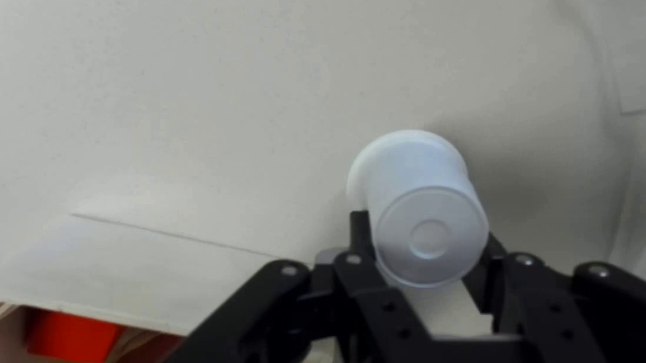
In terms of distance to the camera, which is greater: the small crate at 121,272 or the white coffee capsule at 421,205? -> The small crate.
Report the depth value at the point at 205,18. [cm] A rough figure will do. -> 18 cm.
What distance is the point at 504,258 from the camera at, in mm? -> 128 mm.
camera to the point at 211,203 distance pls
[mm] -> 205 mm.
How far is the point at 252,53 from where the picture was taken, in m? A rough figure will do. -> 0.18 m.
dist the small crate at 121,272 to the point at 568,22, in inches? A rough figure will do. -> 8 in.
